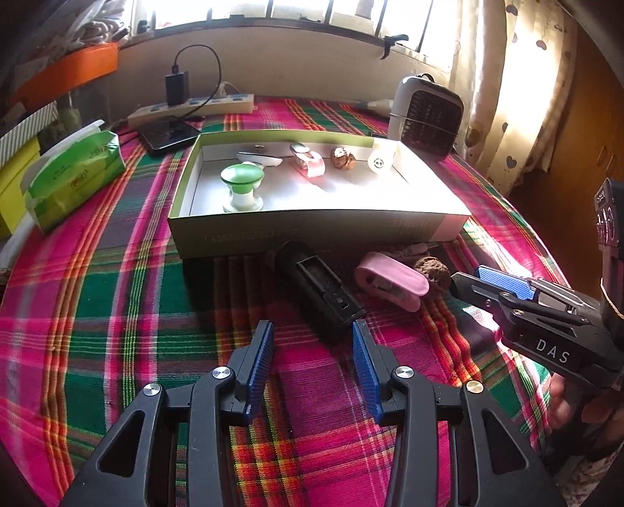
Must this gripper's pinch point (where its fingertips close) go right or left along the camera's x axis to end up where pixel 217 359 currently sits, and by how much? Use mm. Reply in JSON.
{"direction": "left", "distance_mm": 50}

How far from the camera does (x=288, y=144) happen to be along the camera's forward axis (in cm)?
23.9

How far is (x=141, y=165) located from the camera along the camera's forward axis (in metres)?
0.219

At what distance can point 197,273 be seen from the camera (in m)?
0.145

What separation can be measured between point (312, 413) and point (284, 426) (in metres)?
0.016

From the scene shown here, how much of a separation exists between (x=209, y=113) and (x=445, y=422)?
0.512m

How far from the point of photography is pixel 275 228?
0.493 ft

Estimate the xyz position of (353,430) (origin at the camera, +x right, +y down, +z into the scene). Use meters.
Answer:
(0.021, 0.084, 0.100)

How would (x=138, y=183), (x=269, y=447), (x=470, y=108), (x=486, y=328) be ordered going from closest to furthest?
(x=269, y=447) < (x=486, y=328) < (x=138, y=183) < (x=470, y=108)

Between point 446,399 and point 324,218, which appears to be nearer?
point 446,399

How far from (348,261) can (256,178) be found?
91mm

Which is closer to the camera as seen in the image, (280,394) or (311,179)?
(280,394)

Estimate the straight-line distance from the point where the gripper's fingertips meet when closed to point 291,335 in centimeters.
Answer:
1.2

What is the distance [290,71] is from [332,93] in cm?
12.6

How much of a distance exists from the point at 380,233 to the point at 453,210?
94 mm

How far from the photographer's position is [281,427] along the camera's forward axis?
0.097 meters

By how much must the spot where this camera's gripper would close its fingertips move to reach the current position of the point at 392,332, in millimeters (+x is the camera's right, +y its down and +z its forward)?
(50, 7, 9)

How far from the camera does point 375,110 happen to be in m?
0.465

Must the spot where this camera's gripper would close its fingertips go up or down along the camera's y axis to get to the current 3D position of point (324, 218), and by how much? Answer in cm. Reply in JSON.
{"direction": "up", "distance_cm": 6.5}

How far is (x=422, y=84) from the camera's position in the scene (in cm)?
24.5

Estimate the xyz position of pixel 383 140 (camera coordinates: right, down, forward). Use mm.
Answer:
(90, -157, 263)

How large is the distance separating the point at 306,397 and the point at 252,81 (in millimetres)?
618

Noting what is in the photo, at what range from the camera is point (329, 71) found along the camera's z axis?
0.454 meters

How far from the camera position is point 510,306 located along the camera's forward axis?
10.2 cm

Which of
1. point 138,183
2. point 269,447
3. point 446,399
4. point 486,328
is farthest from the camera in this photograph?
point 138,183

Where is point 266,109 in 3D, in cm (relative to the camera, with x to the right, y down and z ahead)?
(-9.0, -30.8, 39.6)
